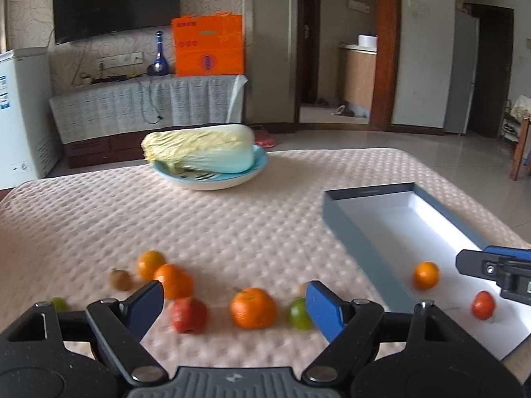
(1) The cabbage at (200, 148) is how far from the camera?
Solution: 47.8 centimeters
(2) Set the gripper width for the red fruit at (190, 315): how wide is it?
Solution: 3.3 centimeters
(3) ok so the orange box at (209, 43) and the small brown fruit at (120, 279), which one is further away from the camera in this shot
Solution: the orange box
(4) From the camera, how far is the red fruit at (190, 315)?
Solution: 23.9 centimeters
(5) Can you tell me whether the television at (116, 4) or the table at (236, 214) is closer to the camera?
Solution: the table
